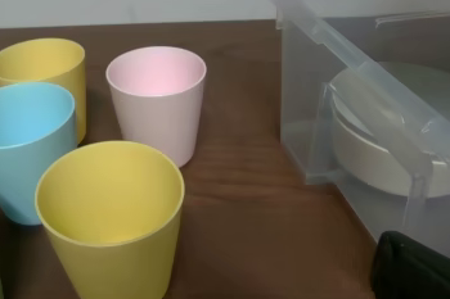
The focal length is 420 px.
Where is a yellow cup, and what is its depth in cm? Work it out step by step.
Position in the image: (112, 186)
Opposite edges: (85, 146), (160, 298)
Apparent size = √((160 − 85)² + (298 − 146)²) = 169 px
Real size ≈ 9.7 cm
Depth = focal length × real size ÷ apparent size = 420 × 9.7 ÷ 169 = 24.1 cm
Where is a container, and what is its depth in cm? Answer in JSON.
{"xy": [360, 19], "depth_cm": 33.8}
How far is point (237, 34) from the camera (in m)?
0.559
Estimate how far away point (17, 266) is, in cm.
27.4
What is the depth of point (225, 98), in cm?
43.2
